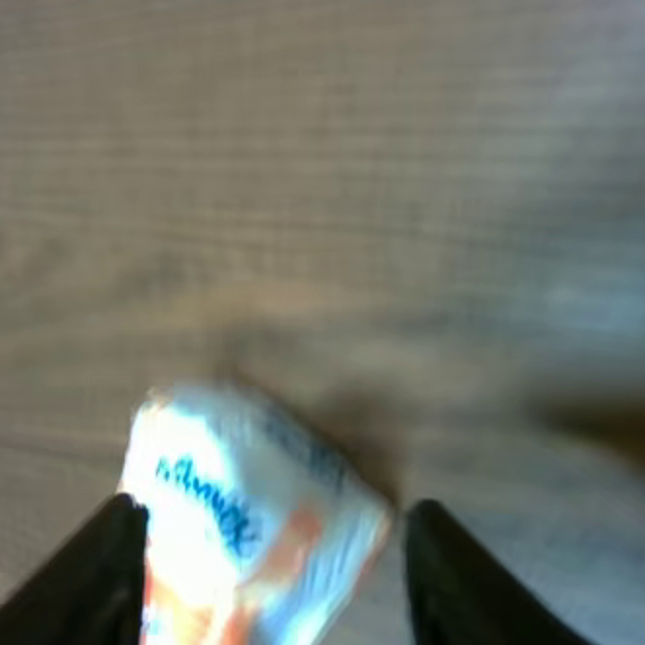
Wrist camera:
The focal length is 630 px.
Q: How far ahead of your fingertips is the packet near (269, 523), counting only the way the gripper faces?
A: 1.9 cm.
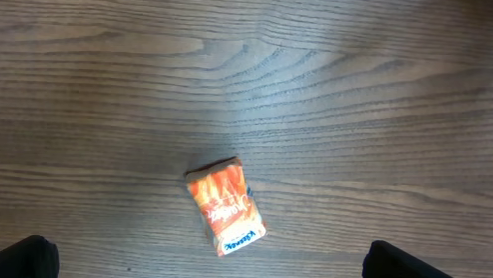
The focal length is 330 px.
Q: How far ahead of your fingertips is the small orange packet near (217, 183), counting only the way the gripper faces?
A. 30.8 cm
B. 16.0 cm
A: B
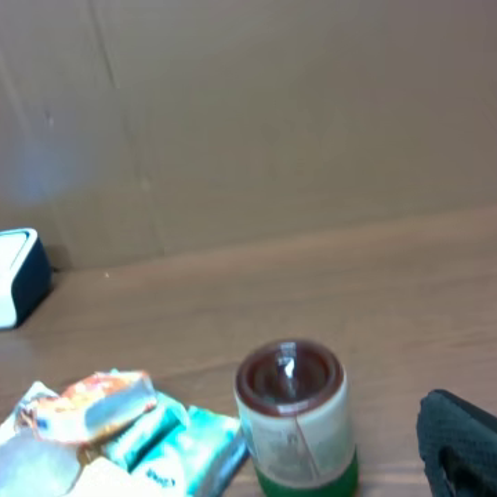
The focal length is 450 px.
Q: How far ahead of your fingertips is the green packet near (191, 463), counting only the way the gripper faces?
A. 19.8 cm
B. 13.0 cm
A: B
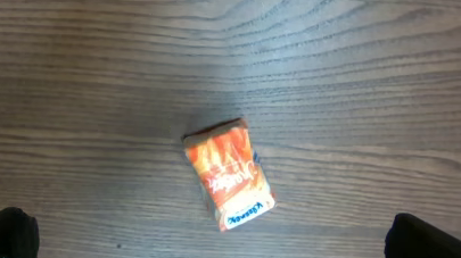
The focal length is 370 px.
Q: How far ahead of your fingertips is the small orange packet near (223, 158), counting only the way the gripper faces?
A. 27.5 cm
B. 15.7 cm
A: B
